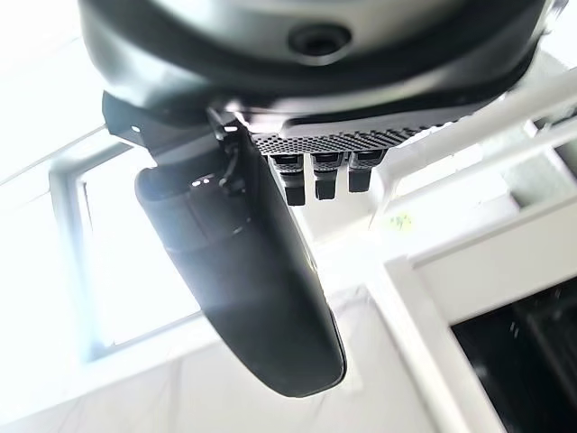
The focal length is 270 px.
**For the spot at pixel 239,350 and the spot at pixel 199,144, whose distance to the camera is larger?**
The spot at pixel 239,350

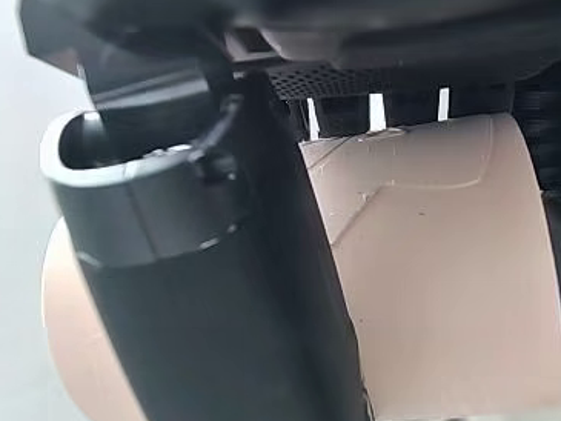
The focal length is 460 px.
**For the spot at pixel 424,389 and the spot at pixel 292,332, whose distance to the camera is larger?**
The spot at pixel 424,389

